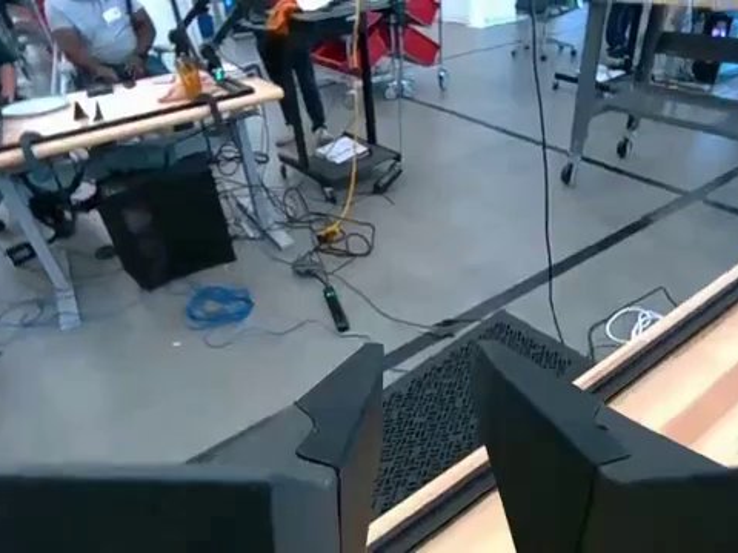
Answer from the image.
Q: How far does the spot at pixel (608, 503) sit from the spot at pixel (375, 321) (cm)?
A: 200.5 centimetres
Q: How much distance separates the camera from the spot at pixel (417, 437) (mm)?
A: 881 millimetres
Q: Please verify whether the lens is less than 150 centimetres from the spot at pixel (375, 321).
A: No
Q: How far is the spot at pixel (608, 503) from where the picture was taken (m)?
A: 0.054 metres
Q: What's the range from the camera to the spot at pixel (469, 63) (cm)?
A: 512.8 centimetres
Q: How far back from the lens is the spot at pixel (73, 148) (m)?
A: 1.814 metres
